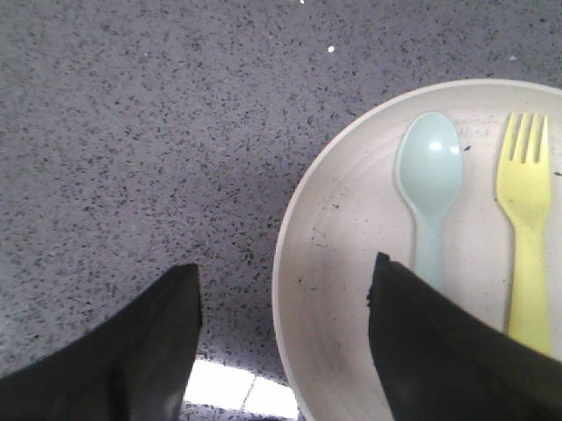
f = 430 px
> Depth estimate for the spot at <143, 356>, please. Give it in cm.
7.8 cm
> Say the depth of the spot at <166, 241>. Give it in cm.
23.3 cm
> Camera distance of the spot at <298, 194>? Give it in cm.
20.3 cm
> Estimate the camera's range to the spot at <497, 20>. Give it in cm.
24.9 cm
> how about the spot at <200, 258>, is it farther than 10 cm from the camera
yes
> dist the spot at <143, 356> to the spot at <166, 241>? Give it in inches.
6.3 in
